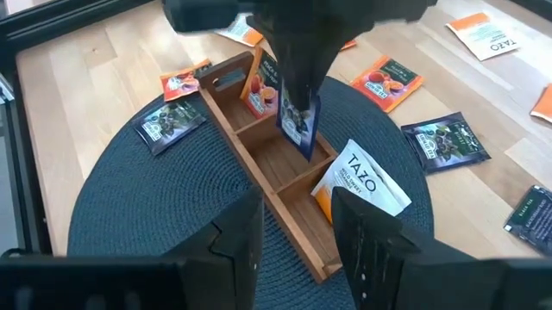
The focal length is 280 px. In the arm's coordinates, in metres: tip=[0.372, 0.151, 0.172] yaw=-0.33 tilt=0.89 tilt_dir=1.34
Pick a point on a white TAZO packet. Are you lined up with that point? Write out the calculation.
White TAZO packet: pixel (355, 173)
Going straight down, the gripper lands at: (308, 261)
Gap right in the picture ≈ 0.043 m
Gap up in the picture ≈ 0.066 m
Picture right, in the arm's axes = (cos(yaw), sin(yaw)) = (cos(-0.33), sin(-0.33)) = (0.946, -0.324)
Picture up, in the arm's axes = (-sin(yaw), cos(yaw)) = (0.324, 0.946)
Move = gap right × picture right + gap up × picture up = 0.043 × (0.946, -0.324) + 0.066 × (0.324, 0.946) = (0.062, 0.049) m
Goal = tip + move = (0.372, 0.151) + (0.062, 0.049) = (0.434, 0.200) m
Length of the move = √(0.062² + 0.049²) = 0.079 m
Lined up (within 0.02 m)? 0.079 ≥ 0.02, so no
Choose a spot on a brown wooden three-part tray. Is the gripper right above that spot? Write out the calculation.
Brown wooden three-part tray: pixel (285, 196)
Going straight down, the gripper lands at: (308, 261)
Gap right in the picture ≈ -0.020 m
Gap up in the picture ≈ 0.064 m
Picture right, in the arm's axes = (cos(yaw), sin(yaw)) = (cos(-0.33), sin(-0.33)) = (0.946, -0.324)
Picture up, in the arm's axes = (-sin(yaw), cos(yaw)) = (0.324, 0.946)
Move = gap right × picture right + gap up × picture up = -0.020 × (0.946, -0.324) + 0.064 × (0.324, 0.946) = (0.002, 0.067) m
Goal = tip + move = (0.372, 0.151) + (0.002, 0.067) = (0.374, 0.218) m
Length of the move = √(0.002² + 0.067²) = 0.067 m
Lined up (within 0.02 m)? 0.067 ≥ 0.02, so no
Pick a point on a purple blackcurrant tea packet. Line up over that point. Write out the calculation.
Purple blackcurrant tea packet: pixel (443, 141)
Going straight down, the gripper lands at: (308, 261)
Gap right in the picture ≈ 0.162 m
Gap up in the picture ≈ 0.137 m
Picture right, in the arm's axes = (cos(yaw), sin(yaw)) = (cos(-0.33), sin(-0.33)) = (0.946, -0.324)
Picture up, in the arm's axes = (-sin(yaw), cos(yaw)) = (0.324, 0.946)
Move = gap right × picture right + gap up × picture up = 0.162 × (0.946, -0.324) + 0.137 × (0.324, 0.946) = (0.198, 0.077) m
Goal = tip + move = (0.372, 0.151) + (0.198, 0.077) = (0.570, 0.228) m
Length of the move = √(0.198² + 0.077²) = 0.212 m
Lined up already (within 0.02 m)? 0.212 ≥ 0.02, so no
